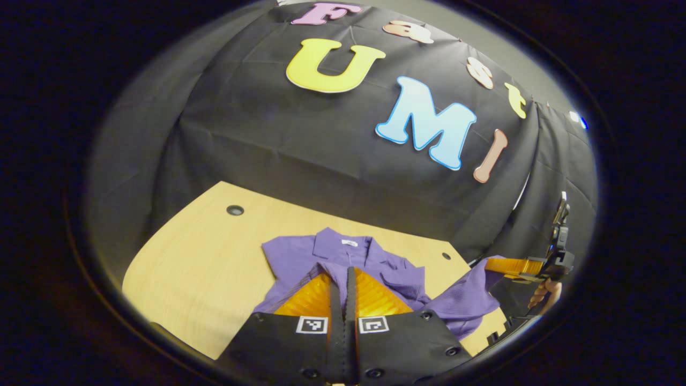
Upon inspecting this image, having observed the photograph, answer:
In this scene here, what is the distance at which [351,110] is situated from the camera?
1.783 ft

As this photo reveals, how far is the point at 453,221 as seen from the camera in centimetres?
71.4

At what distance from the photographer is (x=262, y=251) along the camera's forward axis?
0.374 metres

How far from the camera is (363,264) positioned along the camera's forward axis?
443 mm

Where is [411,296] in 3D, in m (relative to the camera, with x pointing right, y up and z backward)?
(0.169, -0.279, -0.329)

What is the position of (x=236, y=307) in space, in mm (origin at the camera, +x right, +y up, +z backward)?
(-197, -234, -205)

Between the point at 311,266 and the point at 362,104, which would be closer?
the point at 311,266

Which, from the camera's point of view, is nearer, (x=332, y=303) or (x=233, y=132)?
(x=332, y=303)

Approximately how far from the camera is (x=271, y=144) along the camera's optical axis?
58.1 centimetres

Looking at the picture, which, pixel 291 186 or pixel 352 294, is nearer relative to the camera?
pixel 352 294

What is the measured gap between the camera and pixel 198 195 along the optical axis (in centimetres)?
66.2

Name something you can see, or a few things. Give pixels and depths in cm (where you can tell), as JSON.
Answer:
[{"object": "shirt", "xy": [343, 254], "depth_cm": 45.7}, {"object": "table", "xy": [198, 257]}]

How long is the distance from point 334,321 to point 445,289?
0.570m

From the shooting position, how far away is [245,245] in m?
0.368

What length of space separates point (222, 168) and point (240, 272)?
0.552m

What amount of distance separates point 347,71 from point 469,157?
2.095 feet

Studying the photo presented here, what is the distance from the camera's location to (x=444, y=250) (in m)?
0.680

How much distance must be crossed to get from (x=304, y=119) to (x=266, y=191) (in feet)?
1.156
